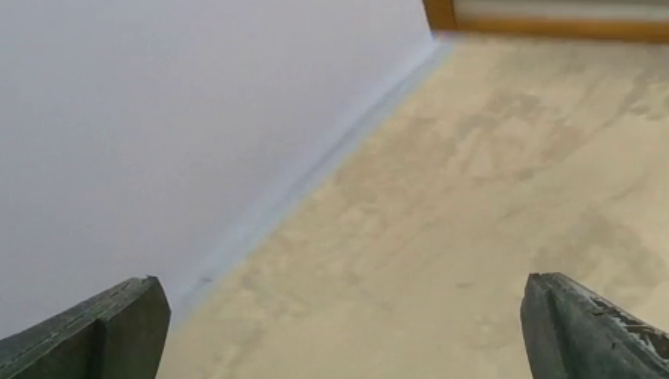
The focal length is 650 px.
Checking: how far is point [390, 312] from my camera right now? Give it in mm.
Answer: About 516mm.
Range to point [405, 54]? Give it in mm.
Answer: About 640mm.
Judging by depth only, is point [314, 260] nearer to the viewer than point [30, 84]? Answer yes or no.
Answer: No.
